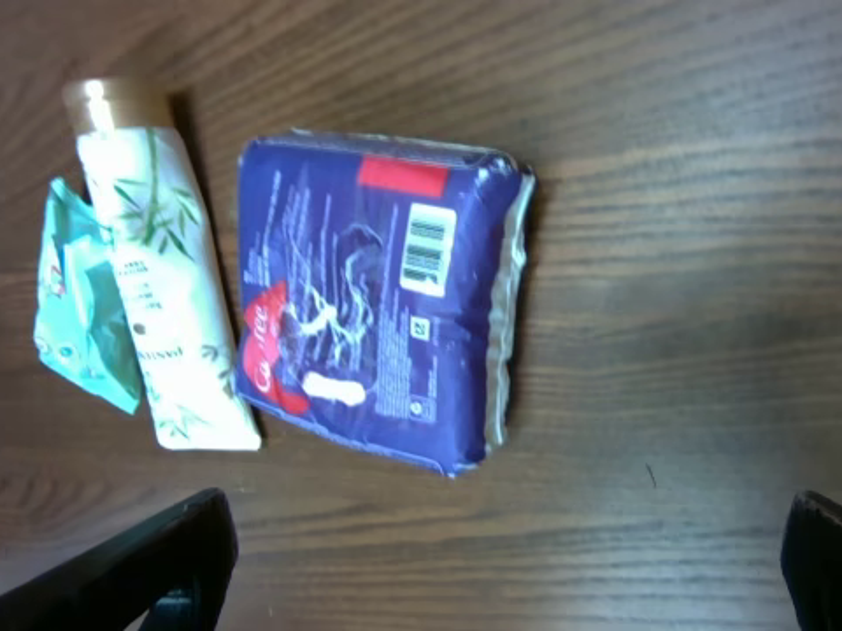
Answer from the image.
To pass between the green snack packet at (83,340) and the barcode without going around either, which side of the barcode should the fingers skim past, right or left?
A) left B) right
A)
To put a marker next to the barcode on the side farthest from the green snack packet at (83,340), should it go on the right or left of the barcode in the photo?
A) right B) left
A)
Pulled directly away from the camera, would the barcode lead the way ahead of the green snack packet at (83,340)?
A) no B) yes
A)
